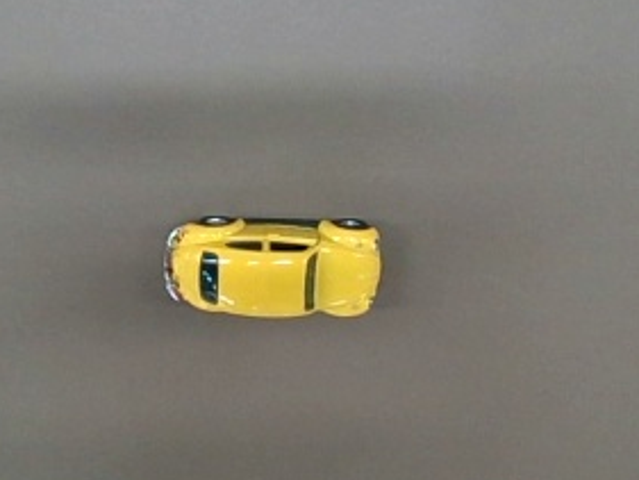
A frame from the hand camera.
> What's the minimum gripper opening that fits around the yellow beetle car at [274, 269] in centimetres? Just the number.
4.9
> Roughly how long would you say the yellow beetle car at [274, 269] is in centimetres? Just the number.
10.8
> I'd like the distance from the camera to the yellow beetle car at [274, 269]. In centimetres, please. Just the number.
42.2
